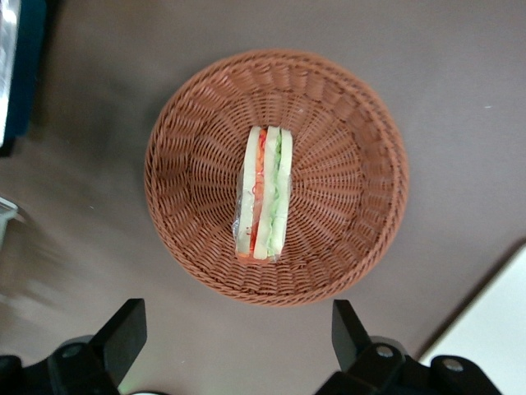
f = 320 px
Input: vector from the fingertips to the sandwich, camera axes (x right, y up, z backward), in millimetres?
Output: (10, 61, -162)
